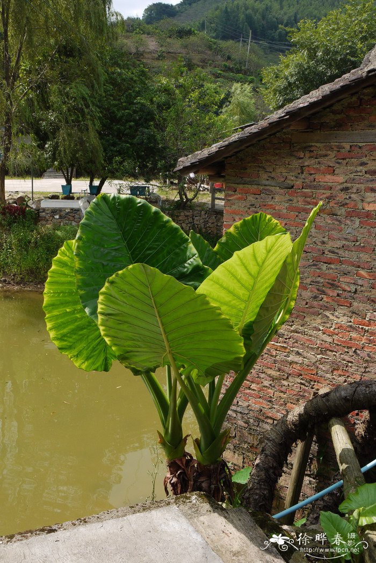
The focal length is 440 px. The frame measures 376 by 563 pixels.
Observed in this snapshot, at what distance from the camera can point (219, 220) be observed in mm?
16500

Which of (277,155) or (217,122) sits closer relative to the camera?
(277,155)

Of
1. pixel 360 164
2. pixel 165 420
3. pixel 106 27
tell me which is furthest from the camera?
pixel 106 27

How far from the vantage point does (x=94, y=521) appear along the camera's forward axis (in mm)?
2342

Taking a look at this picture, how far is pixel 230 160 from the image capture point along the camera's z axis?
15.7ft

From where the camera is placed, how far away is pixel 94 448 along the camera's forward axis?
595 centimetres

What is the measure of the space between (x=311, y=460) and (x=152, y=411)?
10.2 ft

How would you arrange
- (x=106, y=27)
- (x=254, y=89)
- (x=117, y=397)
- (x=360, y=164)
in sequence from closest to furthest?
(x=360, y=164), (x=117, y=397), (x=106, y=27), (x=254, y=89)

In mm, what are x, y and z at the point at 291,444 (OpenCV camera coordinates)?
(993, 1553, 4188)

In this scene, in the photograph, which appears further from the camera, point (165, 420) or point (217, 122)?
point (217, 122)

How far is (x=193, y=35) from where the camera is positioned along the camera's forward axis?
52.8 m

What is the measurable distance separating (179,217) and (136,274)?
14499mm

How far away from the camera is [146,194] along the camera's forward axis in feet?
55.8

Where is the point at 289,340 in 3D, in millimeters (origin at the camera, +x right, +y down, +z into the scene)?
(1067, 622, 4594)

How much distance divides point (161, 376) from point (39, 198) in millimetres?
10152

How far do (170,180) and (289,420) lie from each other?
54.8 ft

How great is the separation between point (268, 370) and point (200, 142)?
12380mm

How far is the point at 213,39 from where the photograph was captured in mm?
60094

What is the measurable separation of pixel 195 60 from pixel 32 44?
139ft

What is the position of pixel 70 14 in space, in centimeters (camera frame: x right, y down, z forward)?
(-355, -805, 1320)

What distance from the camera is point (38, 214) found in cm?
1420

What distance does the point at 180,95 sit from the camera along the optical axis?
15.6 meters

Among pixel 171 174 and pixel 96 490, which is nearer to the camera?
pixel 96 490
